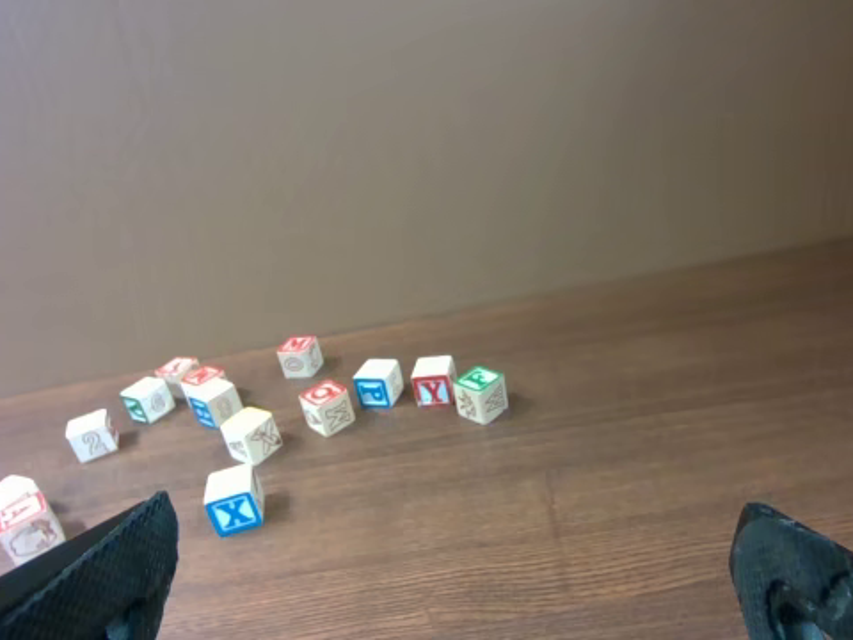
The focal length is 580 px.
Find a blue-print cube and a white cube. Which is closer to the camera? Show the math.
Blue-print cube: at (233, 495), depth ≈ 36.5 cm
White cube: at (327, 408), depth ≈ 45.3 cm
Compare the depths: 36.5 < 45.3
Closer to the camera: blue-print cube
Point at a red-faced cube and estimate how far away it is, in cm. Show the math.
Pixel: (434, 370)
Opposite edges: (432, 358), (435, 404)
Apparent span = √((435 - 432)² + (404 - 358)²) = 46 px
Physical span ≈ 3.7 cm
Depth = focal length × physical span / apparent span = 580 × 3.7 / 46 = 46.7 cm
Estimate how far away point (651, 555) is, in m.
0.31
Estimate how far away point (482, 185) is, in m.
0.58
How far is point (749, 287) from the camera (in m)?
0.57
